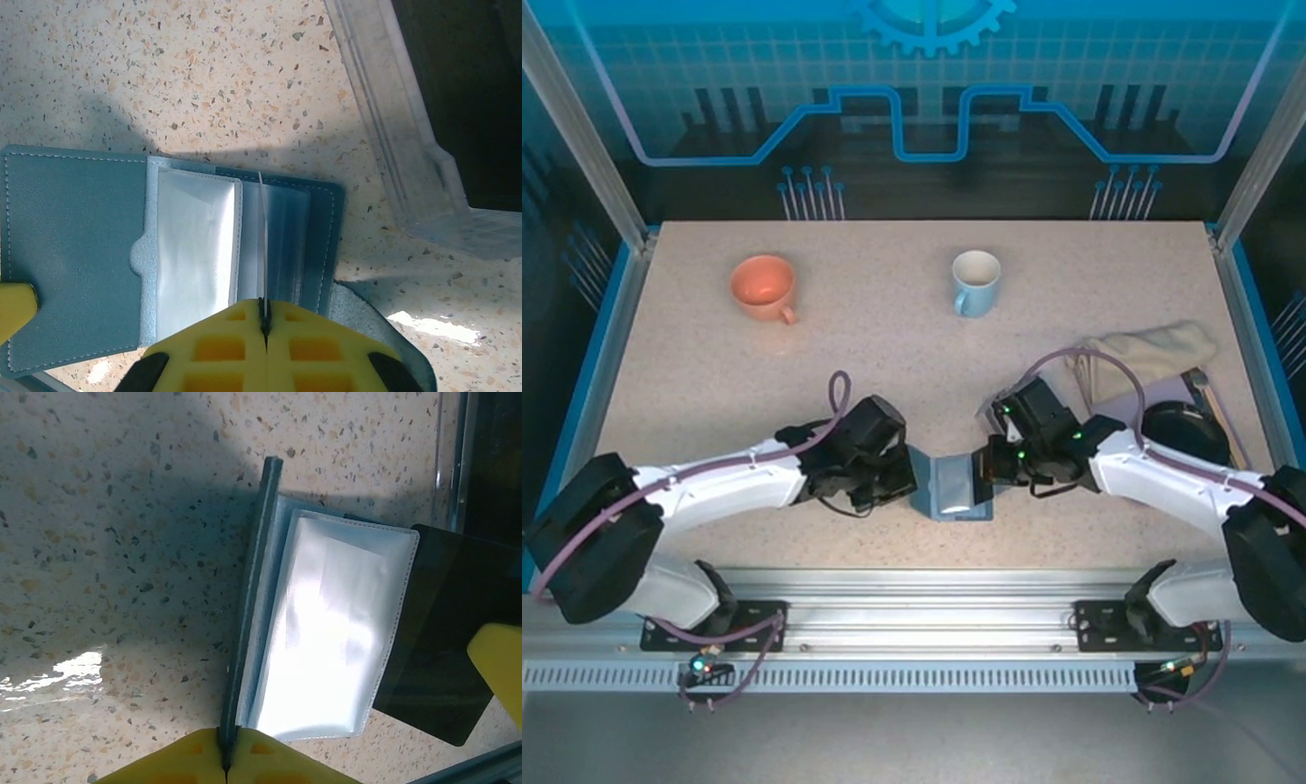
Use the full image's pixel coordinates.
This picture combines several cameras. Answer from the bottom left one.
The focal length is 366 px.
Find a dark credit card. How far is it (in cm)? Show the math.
Position in the image: (442, 636)
Edges: (432, 735), (475, 537)
Size in the image = sqrt((475 - 432)^2 + (735 - 537)^2) = 203 px
True size ≈ 8.6 cm
Distance = focal length * true size / size in the image = 366 * 8.6 / 203 = 15.5 cm
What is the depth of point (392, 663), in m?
0.16
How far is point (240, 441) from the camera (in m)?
0.12
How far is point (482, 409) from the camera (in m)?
0.17
